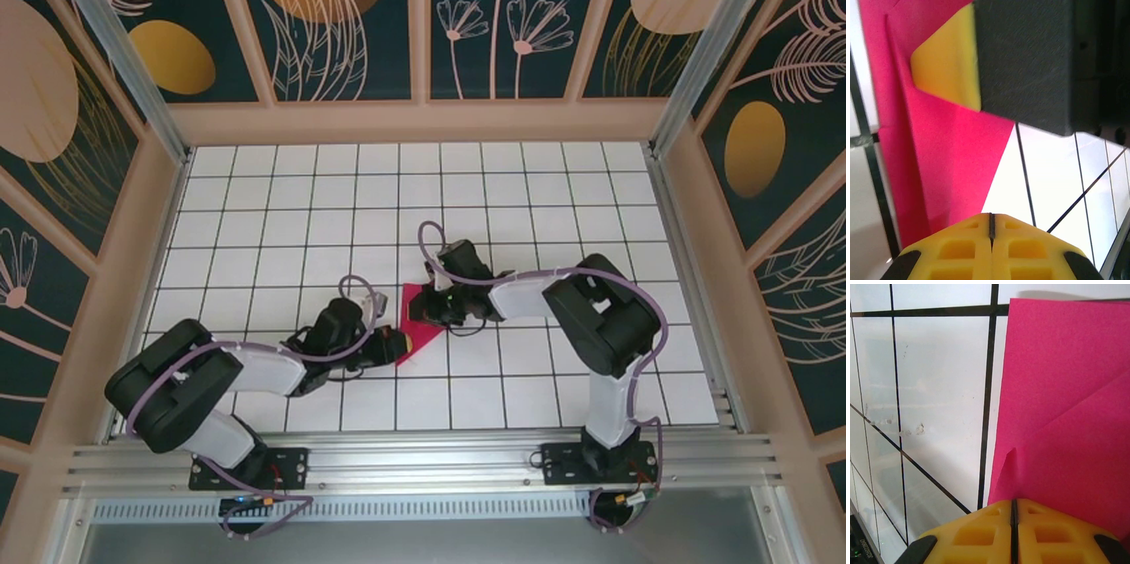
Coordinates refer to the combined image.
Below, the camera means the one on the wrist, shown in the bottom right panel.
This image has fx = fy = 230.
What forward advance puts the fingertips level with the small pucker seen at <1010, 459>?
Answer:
8 millimeters
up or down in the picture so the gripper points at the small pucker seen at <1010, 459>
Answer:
up
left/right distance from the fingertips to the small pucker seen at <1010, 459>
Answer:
left: 2 millimeters
